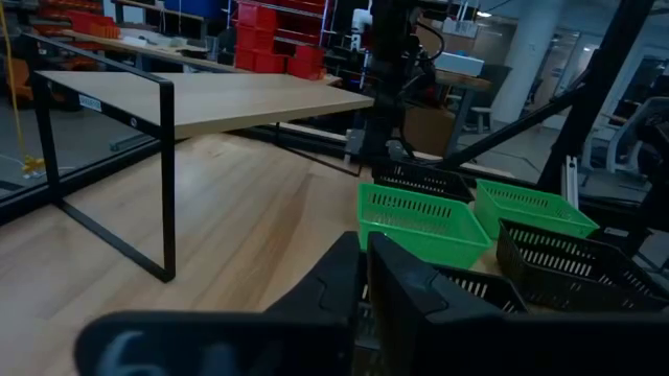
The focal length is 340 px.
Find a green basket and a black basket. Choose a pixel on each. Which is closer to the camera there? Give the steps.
Green basket: pixel (429, 222), depth ≈ 47.5 cm
Black basket: pixel (400, 175), depth ≈ 63.2 cm
Depths: 47.5 < 63.2
Closer to the camera: green basket
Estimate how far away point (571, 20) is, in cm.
306.8
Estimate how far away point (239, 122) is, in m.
0.308
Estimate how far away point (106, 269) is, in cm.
30.6
